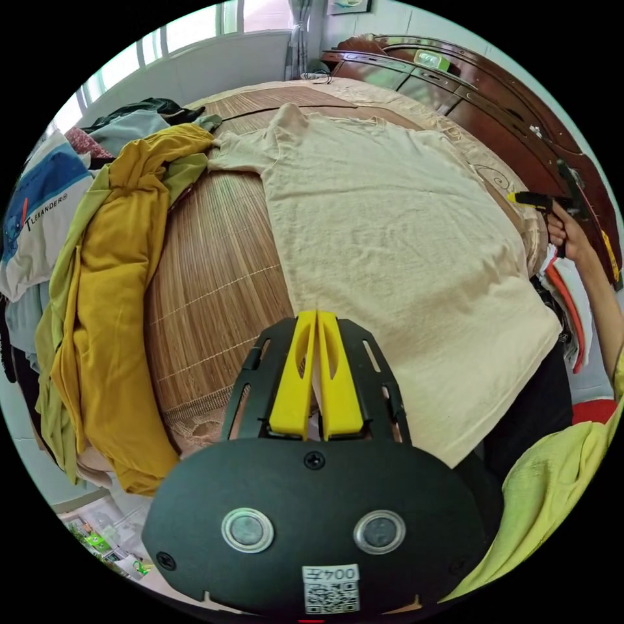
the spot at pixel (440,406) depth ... 0.209 m
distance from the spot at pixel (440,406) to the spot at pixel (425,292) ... 0.172 m
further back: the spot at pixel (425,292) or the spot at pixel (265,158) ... the spot at pixel (265,158)
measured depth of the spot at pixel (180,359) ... 0.207 m
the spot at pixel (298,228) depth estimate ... 0.270 m
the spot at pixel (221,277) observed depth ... 0.245 m
